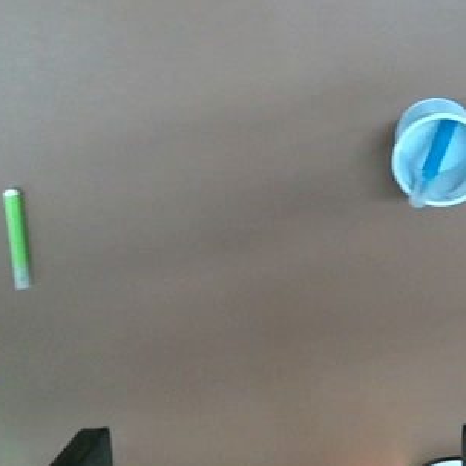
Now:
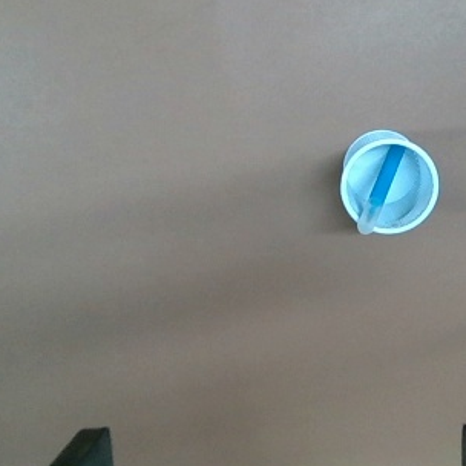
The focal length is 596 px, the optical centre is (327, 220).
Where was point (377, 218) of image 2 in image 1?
[430, 191]
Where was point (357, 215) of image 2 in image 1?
[410, 188]
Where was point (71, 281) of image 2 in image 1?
[139, 245]
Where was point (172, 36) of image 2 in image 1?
[225, 8]
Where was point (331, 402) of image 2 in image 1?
[385, 359]
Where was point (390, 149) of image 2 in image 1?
[441, 124]
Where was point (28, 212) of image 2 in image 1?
[97, 182]
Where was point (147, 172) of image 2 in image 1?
[206, 143]
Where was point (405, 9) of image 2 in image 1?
out of view
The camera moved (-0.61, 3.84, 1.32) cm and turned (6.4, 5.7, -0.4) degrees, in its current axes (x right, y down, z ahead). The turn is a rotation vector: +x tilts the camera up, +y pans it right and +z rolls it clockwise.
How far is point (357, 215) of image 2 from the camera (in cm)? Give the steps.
Match in image 1: (410, 188)
Lens distortion: small
With the camera's turn undone = (410, 188) rotated by (-6.4, -5.7, 0.4) degrees = (350, 255)
Parallax in y = 255 - 215 = 40 px
Pixels from centre = 255 - 220 = 35 px
Depth = (focal length · move down - pixels from centre · move ahead) / parallax = (596 · 3.84 - 35 · 1.32) / 40 = (2288.64 - 46.2) / 40 = 2242.44 / 40 = 56.1 cm
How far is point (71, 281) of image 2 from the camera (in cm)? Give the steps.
Match in image 1: (139, 245)
Lens distortion: small
With the camera's turn undone = (139, 245) rotated by (-6.4, -5.7, 0.4) degrees = (68, 313)
Parallax in y = 313 - 281 = 32 px
Pixels from centre = 313 - 220 = 93 px
Depth = (focal length · move down - pixels from centre · move ahead) / parallax = (596 · 3.84 - 93 · 1.32) / 32 = (2288.64 - 122.76) / 32 = 2165.88 / 32 = 67.7 cm
